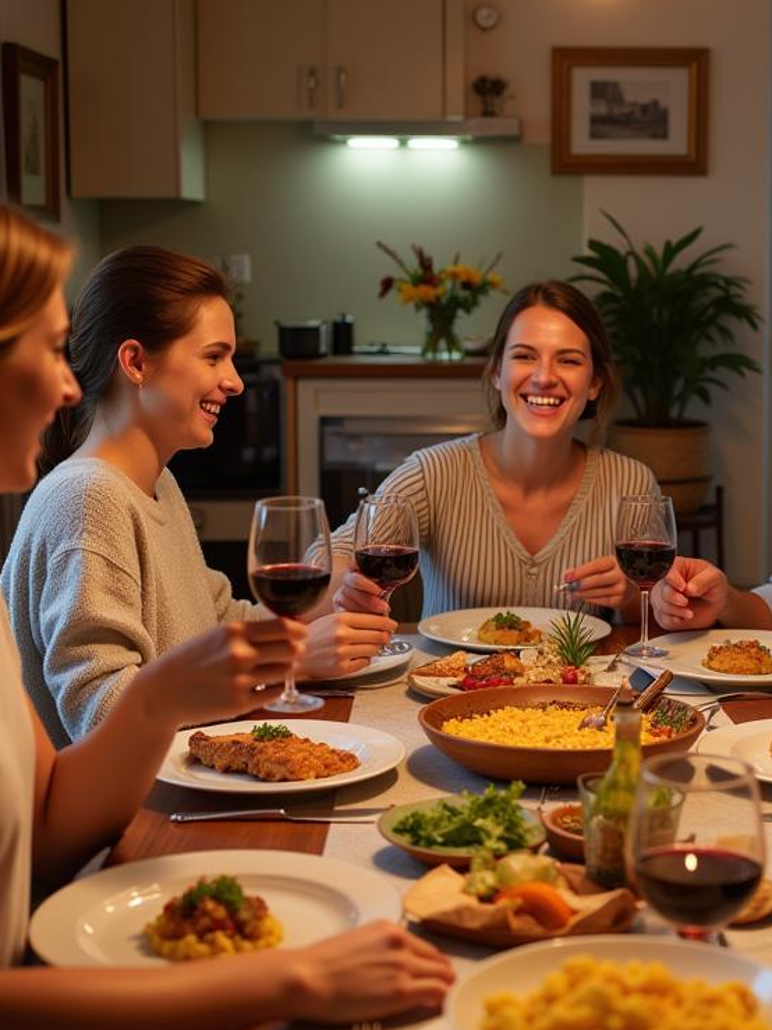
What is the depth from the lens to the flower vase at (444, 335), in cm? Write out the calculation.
Edges: (441, 305), (441, 358)
Actual span across the view ≈ 19.5 cm
Apparent span = 358 - 305 = 53 px
Focal length ≈ 1570 px
Depth = focal length · actual span / apparent span = 1570 · 19.5 / 53 = 577.6 cm
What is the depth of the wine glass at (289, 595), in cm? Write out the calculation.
Edges: (289, 495), (289, 713)
Actual span across the view ≈ 22.7 cm
Apparent span = 713 - 495 = 218 px
Depth = focal length · actual span / apparent span = 1570 · 22.7 / 218 = 163.5 cm
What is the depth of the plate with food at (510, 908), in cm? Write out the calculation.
Edges: (403, 914), (633, 894)
Actual span across the view ≈ 19.1 cm
Apparent span = √((633 - 403)² + (914 - 894)²) = 231 px
Depth = focal length · actual span / apparent span = 1570 · 19.1 / 231 = 129.8 cm
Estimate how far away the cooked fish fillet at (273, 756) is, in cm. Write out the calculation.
Edges: (188, 756), (358, 757)
Actual span across the view ≈ 18.8 cm
Apparent span = √((358 - 188)² + (757 - 756)²) = 170 px
Depth = focal length · actual span / apparent span = 1570 · 18.8 / 170 = 173.6 cm
